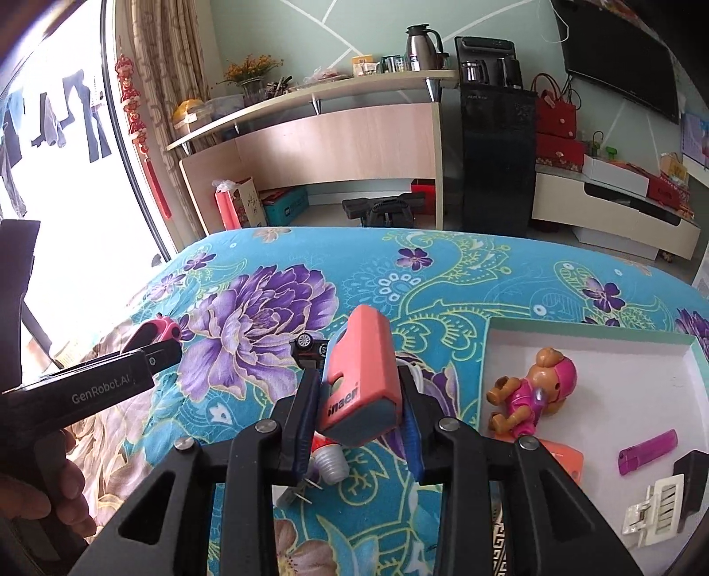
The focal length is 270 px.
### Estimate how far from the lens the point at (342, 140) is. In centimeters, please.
121.5 cm

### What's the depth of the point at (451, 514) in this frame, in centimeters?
4.3 cm

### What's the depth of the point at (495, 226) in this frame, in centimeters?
108.4 cm

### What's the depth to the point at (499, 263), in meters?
0.286 m

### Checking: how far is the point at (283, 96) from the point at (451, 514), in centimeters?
108.0 cm

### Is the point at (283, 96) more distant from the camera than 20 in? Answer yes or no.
yes

